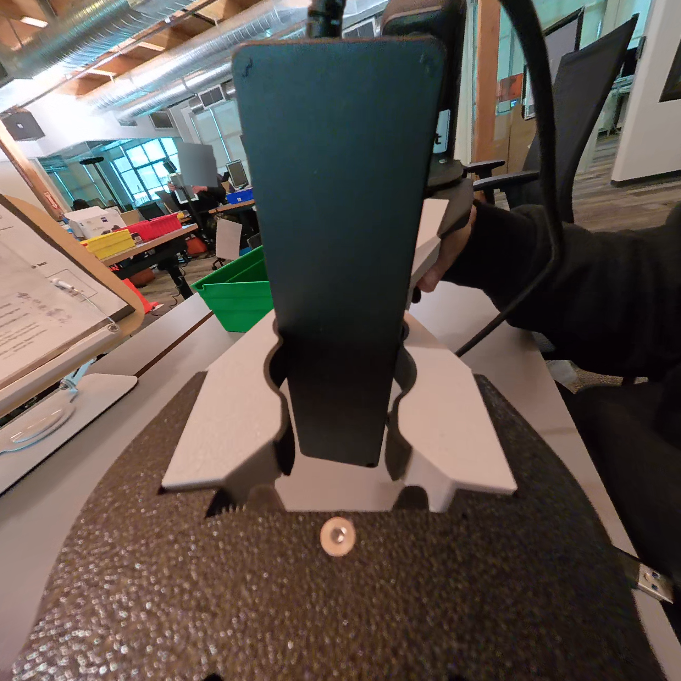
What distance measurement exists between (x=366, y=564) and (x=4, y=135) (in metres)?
8.055

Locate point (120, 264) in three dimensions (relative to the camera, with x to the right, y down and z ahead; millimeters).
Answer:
(-1388, -477, 1799)

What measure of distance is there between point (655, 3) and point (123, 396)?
4607 mm

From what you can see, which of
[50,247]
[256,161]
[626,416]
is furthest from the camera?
[50,247]

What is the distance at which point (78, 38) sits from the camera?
312.9cm

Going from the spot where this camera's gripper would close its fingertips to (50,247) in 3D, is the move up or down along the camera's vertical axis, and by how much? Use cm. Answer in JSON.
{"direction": "up", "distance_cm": 11.4}

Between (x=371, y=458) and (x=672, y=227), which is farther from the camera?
(x=672, y=227)

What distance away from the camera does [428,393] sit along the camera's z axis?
0.279ft

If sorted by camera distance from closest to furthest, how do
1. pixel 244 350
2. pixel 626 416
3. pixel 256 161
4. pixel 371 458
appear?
pixel 256 161 < pixel 244 350 < pixel 371 458 < pixel 626 416

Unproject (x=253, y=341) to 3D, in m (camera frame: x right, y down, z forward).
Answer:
(-0.033, 0.000, 0.108)

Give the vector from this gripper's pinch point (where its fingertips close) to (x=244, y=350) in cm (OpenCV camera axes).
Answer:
(-3.4, 1.8, -5.0)

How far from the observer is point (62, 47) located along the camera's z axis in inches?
126.34

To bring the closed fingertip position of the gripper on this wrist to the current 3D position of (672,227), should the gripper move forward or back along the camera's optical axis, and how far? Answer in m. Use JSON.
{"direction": "forward", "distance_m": 0.129}

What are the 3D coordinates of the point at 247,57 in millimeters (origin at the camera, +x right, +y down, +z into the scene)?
(-19, -59, 60)

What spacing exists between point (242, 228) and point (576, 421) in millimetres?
3762

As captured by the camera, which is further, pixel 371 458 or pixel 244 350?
pixel 371 458

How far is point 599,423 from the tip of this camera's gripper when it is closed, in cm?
23.9

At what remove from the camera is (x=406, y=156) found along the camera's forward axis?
6.7cm

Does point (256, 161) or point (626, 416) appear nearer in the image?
point (256, 161)

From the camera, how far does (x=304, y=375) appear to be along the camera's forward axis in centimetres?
12.0

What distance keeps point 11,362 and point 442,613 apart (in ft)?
1.522

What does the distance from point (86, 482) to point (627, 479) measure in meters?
0.483

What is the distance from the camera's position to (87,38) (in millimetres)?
3132

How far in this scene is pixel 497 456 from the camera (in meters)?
0.068

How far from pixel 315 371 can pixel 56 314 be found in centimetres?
43.1

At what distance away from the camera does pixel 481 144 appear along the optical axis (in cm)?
322.3

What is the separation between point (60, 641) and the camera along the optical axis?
4.2 centimetres
